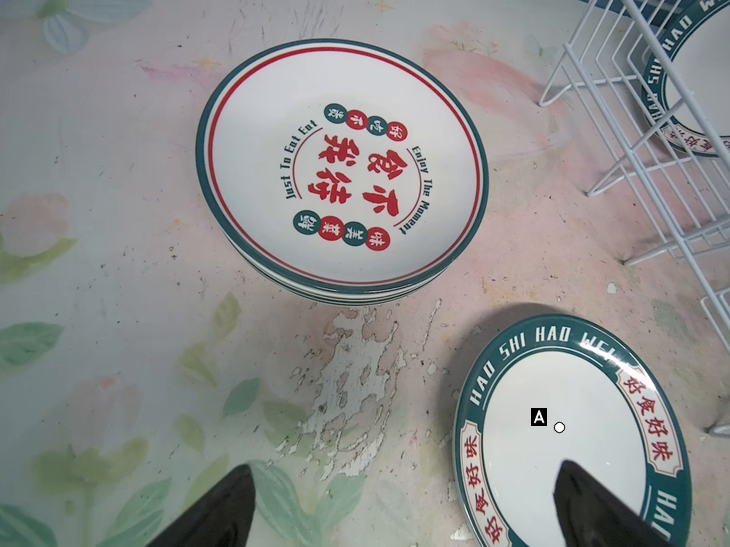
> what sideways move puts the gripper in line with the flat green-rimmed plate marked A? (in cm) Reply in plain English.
Best guess: 12 centimeters to the right.
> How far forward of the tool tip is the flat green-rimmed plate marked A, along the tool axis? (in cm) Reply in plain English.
About 11 centimeters, forward only.
